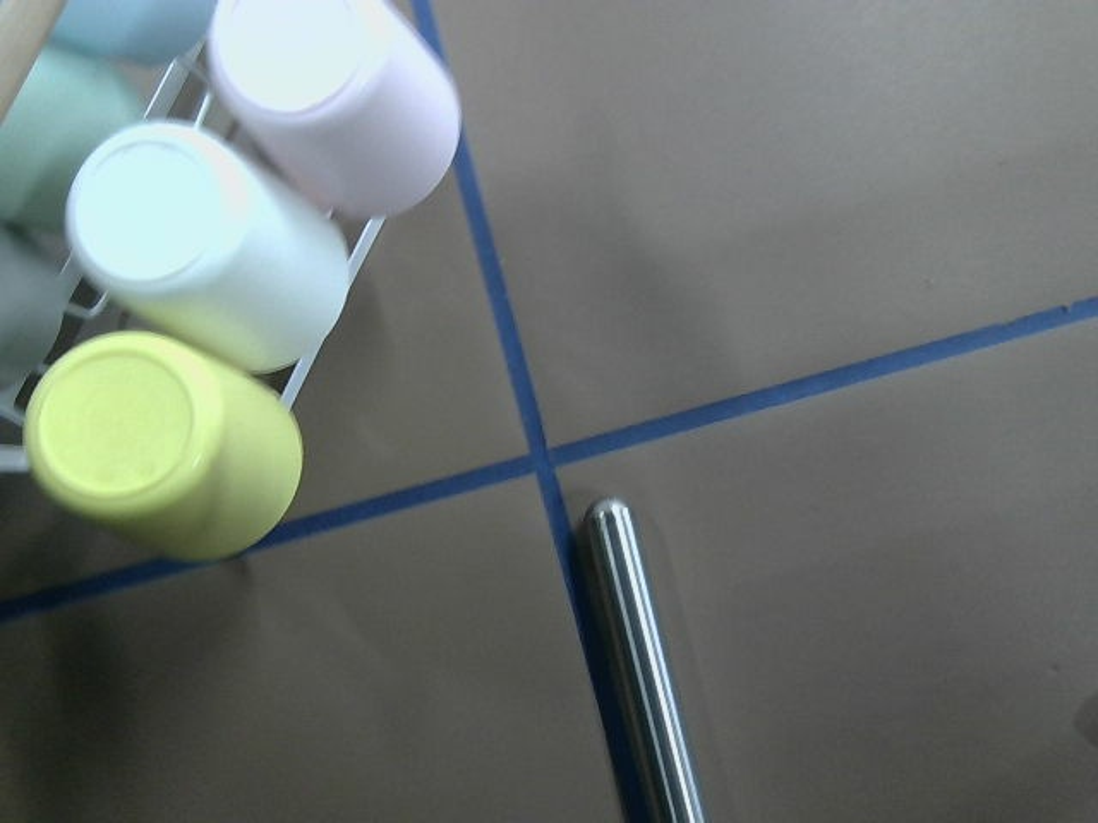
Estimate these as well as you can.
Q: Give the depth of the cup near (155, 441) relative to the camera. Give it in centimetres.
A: Estimated at 23.6 cm.
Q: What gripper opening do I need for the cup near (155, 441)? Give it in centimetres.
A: Around 5.9 cm, I'd say.
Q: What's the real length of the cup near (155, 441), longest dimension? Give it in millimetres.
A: It comes to about 93 mm.
